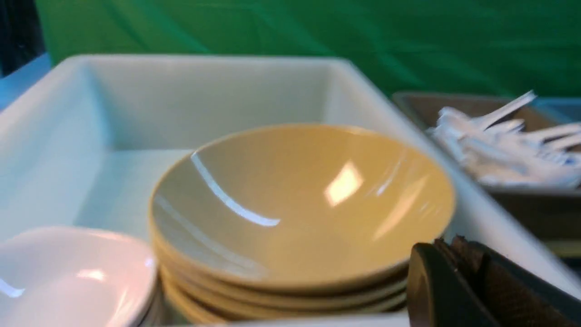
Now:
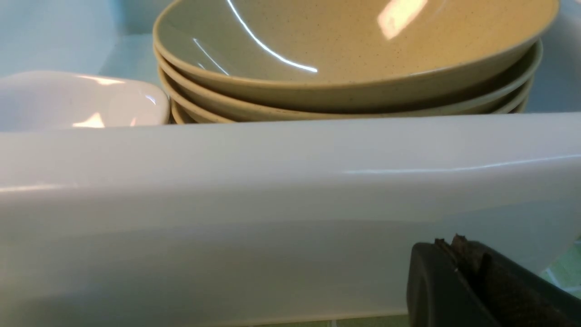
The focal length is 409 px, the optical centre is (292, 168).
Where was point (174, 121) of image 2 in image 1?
[163, 282]
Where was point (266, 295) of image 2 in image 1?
out of view
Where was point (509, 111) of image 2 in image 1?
hidden
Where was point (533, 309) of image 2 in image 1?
on the gripper
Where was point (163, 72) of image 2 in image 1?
[157, 251]
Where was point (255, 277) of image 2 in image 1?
out of view
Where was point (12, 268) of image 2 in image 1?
out of view
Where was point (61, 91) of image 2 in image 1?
[64, 248]
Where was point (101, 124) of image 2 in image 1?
[98, 278]
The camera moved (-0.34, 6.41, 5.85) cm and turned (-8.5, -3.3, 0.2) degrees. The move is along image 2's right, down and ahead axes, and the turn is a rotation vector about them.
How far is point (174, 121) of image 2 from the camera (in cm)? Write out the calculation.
In image 1: (163, 282)
Lens distortion: small
Without the rotation = (163, 282) rotated by (8.5, 3.3, -0.2) degrees = (192, 218)
Parallax in y = 218 - 121 = 97 px
Pixels from centre = 218 - 168 = 50 px
Depth = (focal length · move down - pixels from centre · move ahead) / parallax = (409 · 6.41 - 50 · 5.85) / 97 = (2621.69 - 292.5) / 97 = 2329.19 / 97 = 24.0 cm
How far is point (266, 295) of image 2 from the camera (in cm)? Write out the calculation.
In image 1: out of view, so can't triangulate
Depth by eye ≈ 17.9 cm
